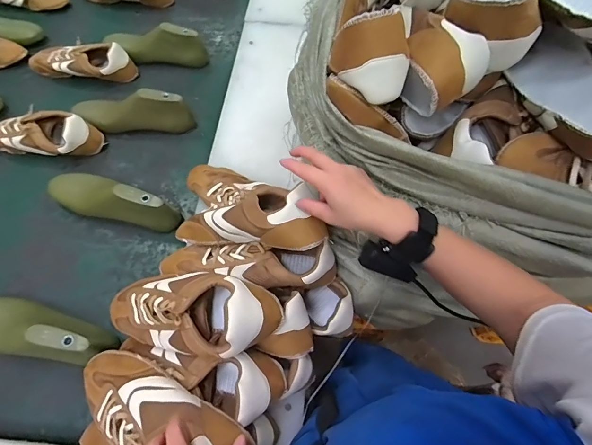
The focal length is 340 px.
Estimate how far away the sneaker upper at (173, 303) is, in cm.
45.7
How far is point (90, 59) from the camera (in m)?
0.84
